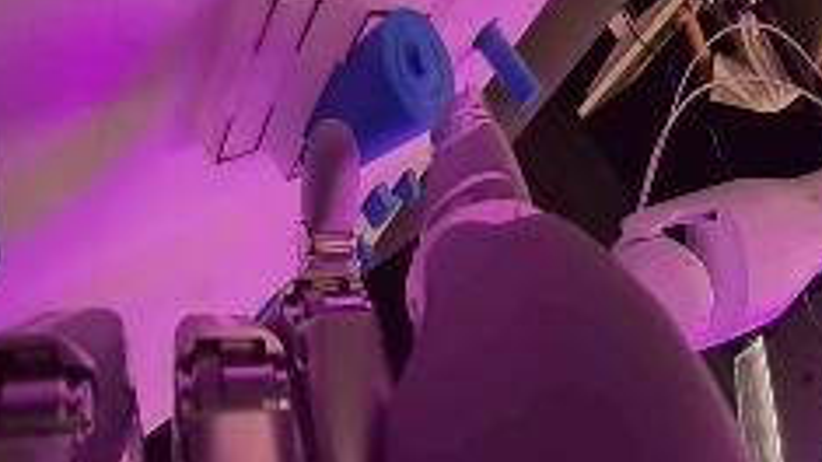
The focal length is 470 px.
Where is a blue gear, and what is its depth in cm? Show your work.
Location: (397, 78)
Edges: (339, 61), (431, 126)
Apparent size = sqrt((431 - 339)**2 + (126 - 61)**2) = 113 px
True size ~ 3.4 cm
Depth = focal length * true size / apparent size = 470 * 3.4 / 113 = 14.1 cm
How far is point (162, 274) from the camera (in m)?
0.188
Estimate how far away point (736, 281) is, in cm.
34.2
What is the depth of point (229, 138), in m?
0.137
